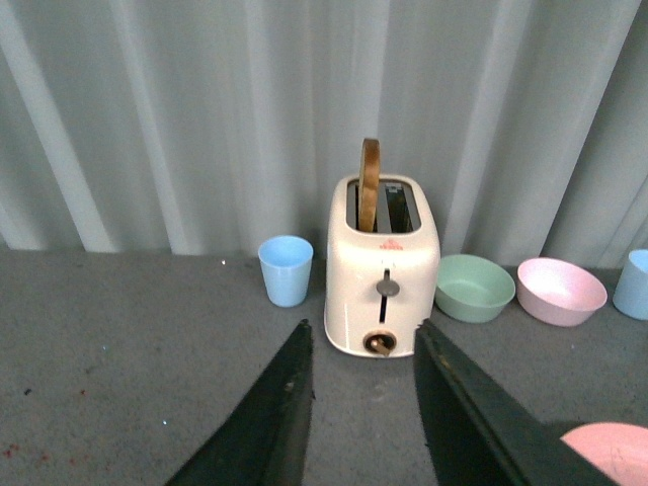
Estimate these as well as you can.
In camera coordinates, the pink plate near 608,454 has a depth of 16 in.
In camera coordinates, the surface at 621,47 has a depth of 19 in.
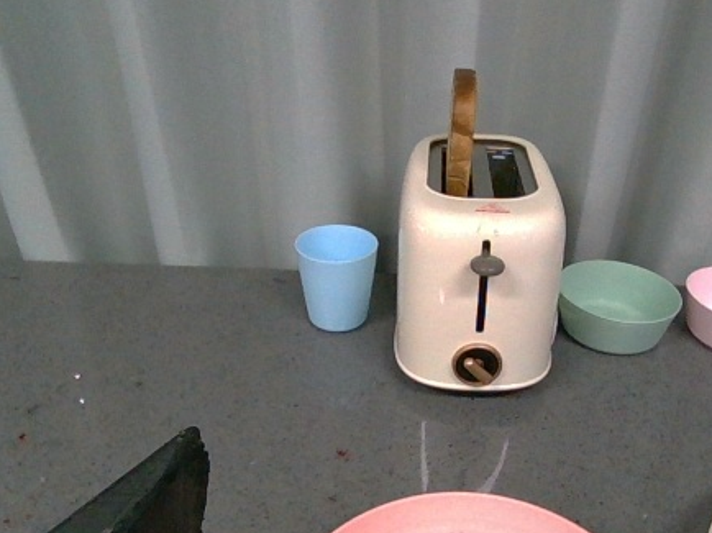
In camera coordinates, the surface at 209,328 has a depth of 26 in.
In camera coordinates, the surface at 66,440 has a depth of 20 in.
